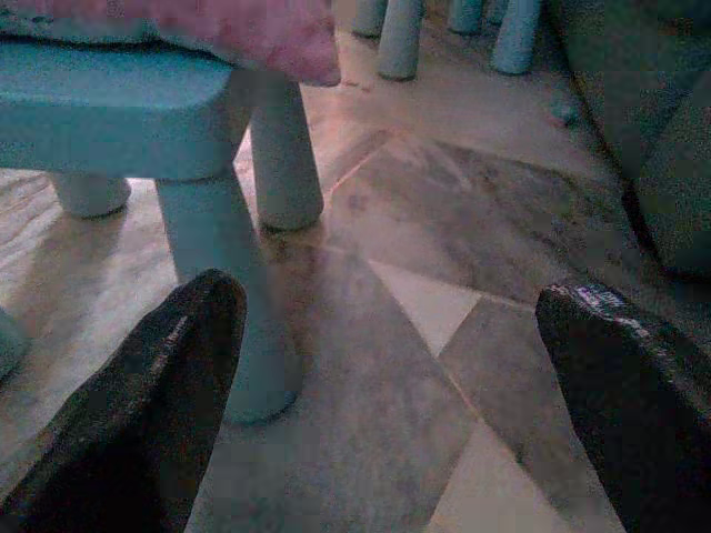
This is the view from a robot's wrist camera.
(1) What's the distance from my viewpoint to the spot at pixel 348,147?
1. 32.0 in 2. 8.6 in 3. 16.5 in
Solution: 1. 32.0 in
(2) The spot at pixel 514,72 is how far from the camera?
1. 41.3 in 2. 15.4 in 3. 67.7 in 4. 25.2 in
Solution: 1. 41.3 in
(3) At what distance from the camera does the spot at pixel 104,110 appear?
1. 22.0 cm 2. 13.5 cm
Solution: 1. 22.0 cm
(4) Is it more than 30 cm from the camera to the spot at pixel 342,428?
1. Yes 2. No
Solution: 1. Yes
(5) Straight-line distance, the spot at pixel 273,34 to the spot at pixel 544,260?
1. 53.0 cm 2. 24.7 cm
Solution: 1. 53.0 cm
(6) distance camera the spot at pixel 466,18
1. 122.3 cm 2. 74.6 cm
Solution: 1. 122.3 cm
